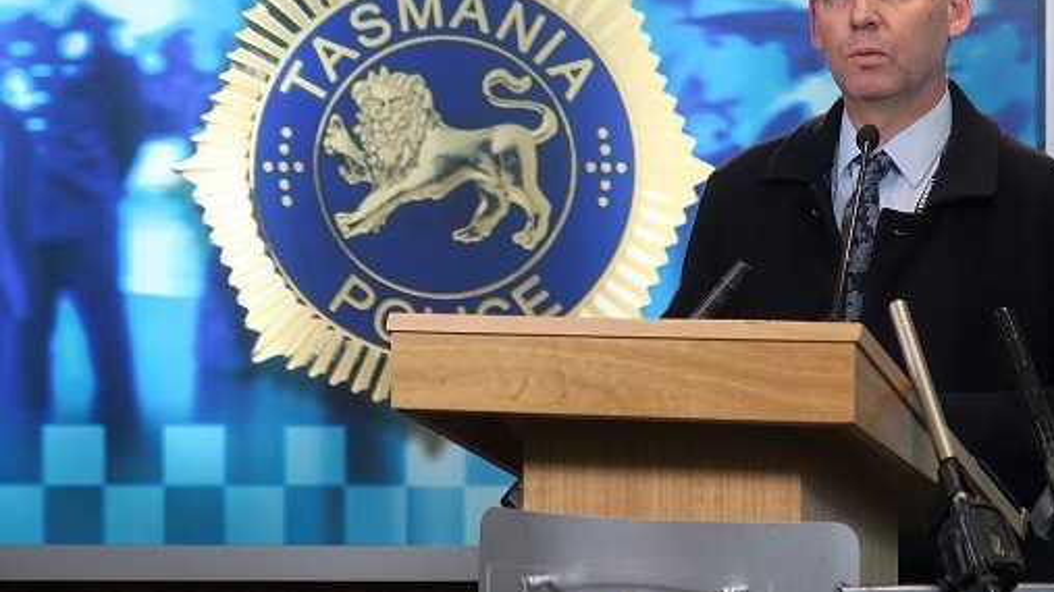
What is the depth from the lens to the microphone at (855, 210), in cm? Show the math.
Edges: (869, 124), (842, 320)
Physical span across the view ~ 17.8 cm
Span in pixels = sqrt((869 - 842)**2 + (320 - 124)**2) = 198 px
Focal length ~ 5820 px
Depth = focal length * physical span / span in pixels = 5820 * 17.8 / 198 = 523.2 cm
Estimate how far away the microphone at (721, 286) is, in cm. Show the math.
Edges: (747, 261), (697, 319)
Physical span across the view ~ 6.8 cm
Span in pixels = sqrt((747 - 697)**2 + (319 - 261)**2) = 77 px
Depth = focal length * physical span / span in pixels = 5820 * 6.8 / 77 = 514.0 cm
